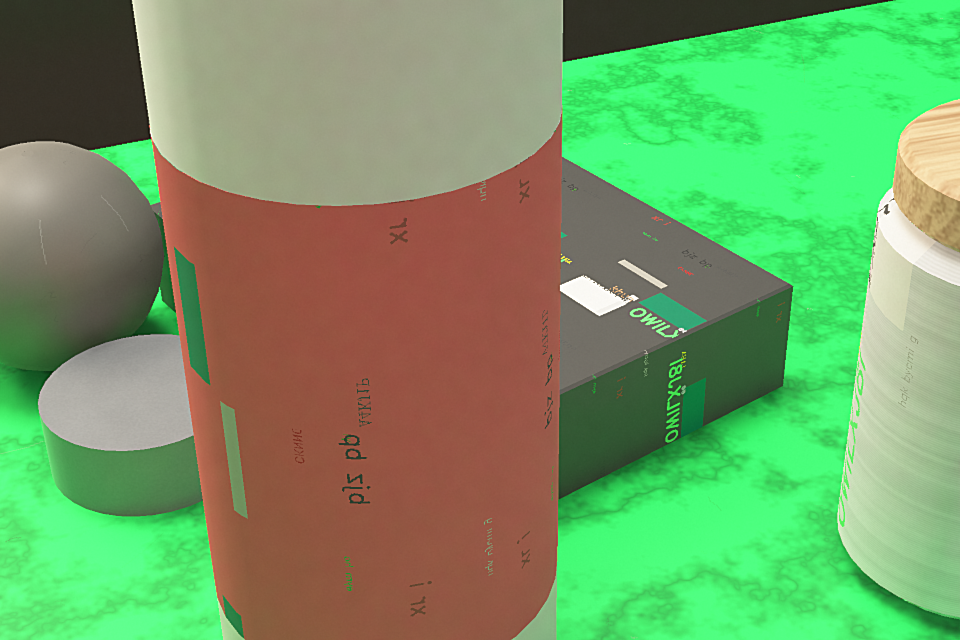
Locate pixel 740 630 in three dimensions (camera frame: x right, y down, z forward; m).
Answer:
(0.064, 0.076, 0.394)

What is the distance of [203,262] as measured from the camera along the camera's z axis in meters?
0.285

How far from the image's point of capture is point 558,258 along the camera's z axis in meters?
0.307

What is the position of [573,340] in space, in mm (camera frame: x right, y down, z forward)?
(25, 6, 437)

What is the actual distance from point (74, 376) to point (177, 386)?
3.0 centimetres

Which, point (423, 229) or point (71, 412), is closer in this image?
point (423, 229)

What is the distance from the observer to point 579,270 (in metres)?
0.468

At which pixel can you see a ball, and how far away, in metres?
(71, 254), 0.453 metres

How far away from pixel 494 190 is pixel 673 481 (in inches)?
7.35

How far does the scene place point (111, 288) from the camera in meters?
0.461

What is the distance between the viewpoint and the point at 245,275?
27.9cm

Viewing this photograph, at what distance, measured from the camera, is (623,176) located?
0.594 meters

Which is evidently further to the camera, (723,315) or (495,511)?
(723,315)

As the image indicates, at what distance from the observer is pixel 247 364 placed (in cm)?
29.1

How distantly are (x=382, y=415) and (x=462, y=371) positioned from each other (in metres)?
0.016

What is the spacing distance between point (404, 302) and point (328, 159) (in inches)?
1.20

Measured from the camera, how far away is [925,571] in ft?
1.263

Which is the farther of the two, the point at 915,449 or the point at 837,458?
the point at 837,458
